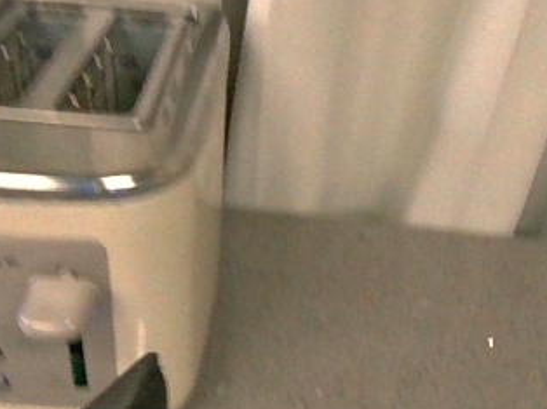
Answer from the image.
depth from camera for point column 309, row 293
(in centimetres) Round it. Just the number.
55
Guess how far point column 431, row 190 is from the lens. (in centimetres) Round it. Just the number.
59
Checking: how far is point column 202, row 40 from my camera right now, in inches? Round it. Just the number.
18
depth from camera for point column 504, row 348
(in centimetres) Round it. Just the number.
51
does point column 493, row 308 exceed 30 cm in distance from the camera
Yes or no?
Yes
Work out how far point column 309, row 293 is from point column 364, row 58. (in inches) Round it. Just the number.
7
